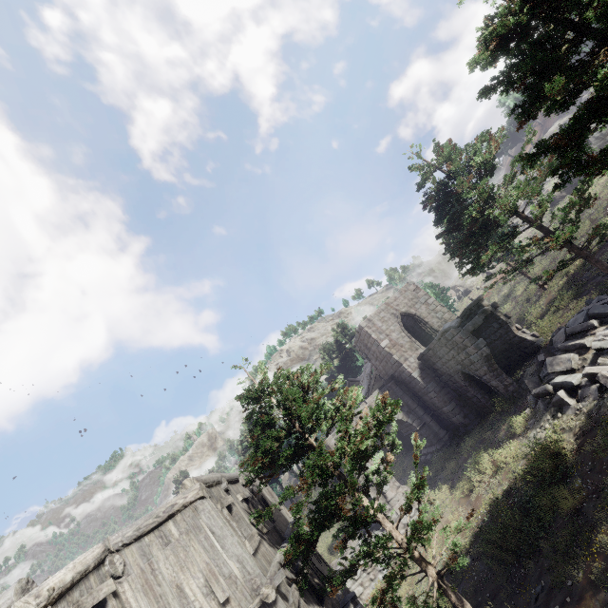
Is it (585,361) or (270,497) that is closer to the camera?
(585,361)

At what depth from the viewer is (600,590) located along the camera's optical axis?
6.23m

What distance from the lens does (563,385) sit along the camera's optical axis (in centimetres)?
1170

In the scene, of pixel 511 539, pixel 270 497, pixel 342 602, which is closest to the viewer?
pixel 511 539

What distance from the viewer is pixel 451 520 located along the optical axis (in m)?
13.9

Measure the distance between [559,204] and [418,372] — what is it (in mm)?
28806

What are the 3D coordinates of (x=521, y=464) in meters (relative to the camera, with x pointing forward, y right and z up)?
(12.03, 8.59, -6.34)

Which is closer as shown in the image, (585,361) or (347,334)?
(585,361)

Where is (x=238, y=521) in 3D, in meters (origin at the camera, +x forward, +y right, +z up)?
(8.45, -1.81, -6.04)

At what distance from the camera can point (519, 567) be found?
29.9 feet

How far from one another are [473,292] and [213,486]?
2615 inches

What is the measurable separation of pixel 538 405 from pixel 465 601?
853 cm

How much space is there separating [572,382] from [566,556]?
603 centimetres

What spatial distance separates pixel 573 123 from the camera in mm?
6383

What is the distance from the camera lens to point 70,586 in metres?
5.64

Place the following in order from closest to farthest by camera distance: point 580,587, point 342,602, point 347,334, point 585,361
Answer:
point 580,587 < point 342,602 < point 585,361 < point 347,334

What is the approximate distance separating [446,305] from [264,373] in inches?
2153

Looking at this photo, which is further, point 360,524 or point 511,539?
point 511,539

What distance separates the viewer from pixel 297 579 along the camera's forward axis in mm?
8883

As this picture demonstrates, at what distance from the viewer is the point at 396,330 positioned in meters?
22.6

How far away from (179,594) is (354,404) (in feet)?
18.8

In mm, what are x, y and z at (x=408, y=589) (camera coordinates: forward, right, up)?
(13672, 4678, -12839)

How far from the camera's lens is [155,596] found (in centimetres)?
659
